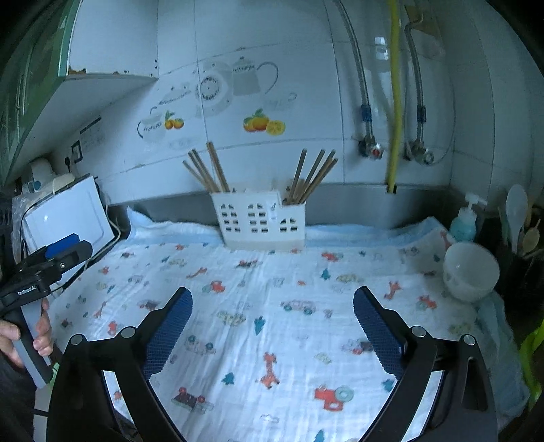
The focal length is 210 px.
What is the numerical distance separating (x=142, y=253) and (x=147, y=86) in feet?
1.586

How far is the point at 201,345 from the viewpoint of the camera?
0.264m

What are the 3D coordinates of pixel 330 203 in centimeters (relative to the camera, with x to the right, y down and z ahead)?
(14.4, -6.7, 49.0)

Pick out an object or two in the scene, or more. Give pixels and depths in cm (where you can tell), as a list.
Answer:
- blue soap bottle [464,224]
- white board [70,217]
- white utensil holder [260,222]: 43.2 cm
- white bowl [471,270]
- cloth [272,306]: 32.4 cm

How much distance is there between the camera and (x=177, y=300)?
0.091 metres

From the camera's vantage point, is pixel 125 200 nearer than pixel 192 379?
No

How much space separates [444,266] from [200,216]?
1.963ft

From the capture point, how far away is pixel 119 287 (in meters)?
0.382

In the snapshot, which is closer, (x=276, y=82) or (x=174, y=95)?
(x=276, y=82)

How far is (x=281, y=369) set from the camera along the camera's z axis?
0.225 meters

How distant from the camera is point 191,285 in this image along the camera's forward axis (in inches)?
15.14

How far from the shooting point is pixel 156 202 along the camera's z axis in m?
0.575

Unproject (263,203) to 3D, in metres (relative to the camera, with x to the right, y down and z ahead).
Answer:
(-0.015, -0.053, 0.406)

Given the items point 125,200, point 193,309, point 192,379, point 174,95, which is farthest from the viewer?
point 125,200

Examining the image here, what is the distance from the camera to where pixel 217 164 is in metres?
0.374

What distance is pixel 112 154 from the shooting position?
0.526 metres

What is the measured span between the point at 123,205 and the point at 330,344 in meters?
0.750
